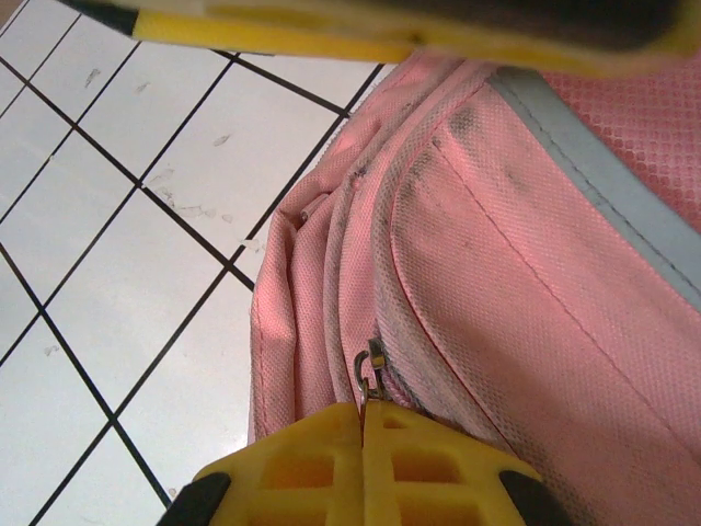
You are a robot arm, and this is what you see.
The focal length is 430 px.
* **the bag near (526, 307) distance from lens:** 9 cm
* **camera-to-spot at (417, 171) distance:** 10 cm
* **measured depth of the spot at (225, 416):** 20 cm
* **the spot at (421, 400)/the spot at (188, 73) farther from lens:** The spot at (188, 73)
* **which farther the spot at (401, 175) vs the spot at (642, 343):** The spot at (401, 175)
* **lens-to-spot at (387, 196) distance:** 10 cm
